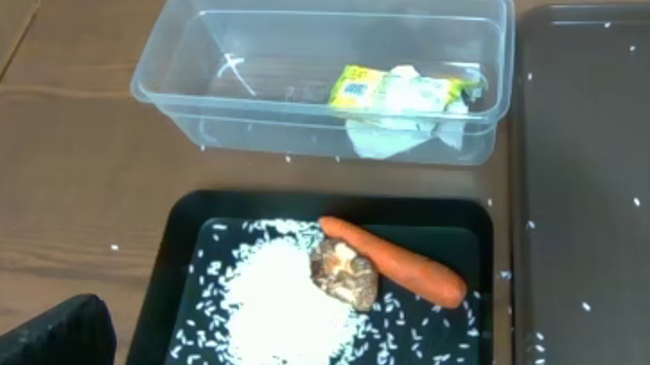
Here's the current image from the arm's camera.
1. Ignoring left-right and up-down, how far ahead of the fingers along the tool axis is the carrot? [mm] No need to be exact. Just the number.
286
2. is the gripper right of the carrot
Nope.
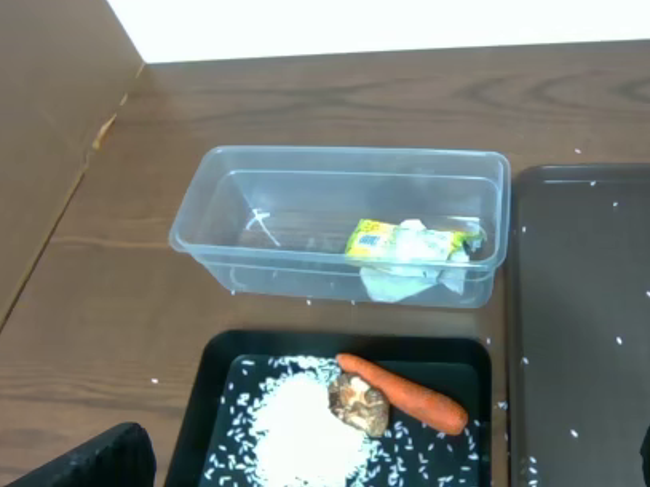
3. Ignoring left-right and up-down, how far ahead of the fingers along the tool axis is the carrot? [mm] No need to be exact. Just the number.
288
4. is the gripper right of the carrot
Nope.
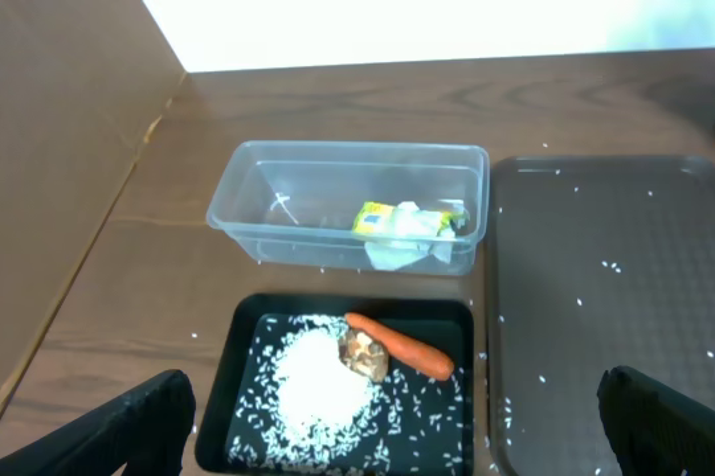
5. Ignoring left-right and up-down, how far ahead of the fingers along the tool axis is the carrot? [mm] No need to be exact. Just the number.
286
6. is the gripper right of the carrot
Nope.
